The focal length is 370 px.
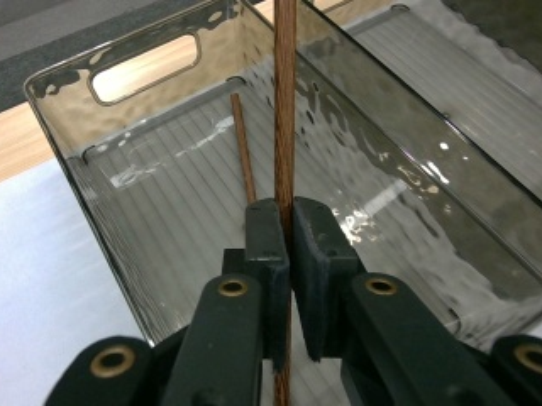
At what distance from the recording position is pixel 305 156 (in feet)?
0.913

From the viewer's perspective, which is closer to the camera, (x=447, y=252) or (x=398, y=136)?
(x=447, y=252)

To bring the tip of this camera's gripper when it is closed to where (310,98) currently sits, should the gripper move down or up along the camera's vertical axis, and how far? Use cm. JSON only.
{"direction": "up", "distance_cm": 7.5}

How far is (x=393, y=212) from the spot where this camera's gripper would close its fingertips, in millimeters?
135

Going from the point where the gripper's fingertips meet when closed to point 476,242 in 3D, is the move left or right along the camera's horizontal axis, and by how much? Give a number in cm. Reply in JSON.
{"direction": "right", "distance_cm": 9.5}

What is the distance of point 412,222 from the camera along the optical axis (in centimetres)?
21.7

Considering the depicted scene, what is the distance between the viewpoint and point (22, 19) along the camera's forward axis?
1.400 meters

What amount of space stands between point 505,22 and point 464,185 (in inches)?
7.69

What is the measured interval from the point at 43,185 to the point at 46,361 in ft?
0.418

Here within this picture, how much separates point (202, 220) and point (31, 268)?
0.388ft

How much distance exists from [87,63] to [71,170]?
3.26 inches

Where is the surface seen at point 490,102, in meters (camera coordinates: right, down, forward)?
(0.180, -0.083, 0.309)

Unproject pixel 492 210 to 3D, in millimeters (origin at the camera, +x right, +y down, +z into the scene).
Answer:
(121, 4, 206)

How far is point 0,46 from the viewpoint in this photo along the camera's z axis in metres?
1.325

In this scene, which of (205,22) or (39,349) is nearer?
(39,349)

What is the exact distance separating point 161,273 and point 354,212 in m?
0.137

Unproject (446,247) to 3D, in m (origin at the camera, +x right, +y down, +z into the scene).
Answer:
(0.095, 0.024, 0.203)

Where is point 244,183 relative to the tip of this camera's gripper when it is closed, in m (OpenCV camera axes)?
(-0.024, -0.021, 0.153)

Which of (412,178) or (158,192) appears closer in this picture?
(412,178)

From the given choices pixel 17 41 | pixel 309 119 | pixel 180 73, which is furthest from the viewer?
pixel 17 41

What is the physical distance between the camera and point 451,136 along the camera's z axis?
204 mm

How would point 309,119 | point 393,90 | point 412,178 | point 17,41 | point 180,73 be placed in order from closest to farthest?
point 412,178
point 393,90
point 309,119
point 180,73
point 17,41

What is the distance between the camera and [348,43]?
0.235 m

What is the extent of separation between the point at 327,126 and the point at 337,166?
3.1 centimetres

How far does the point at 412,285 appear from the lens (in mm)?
235

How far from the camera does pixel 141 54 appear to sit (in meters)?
0.250

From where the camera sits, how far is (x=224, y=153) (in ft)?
0.920
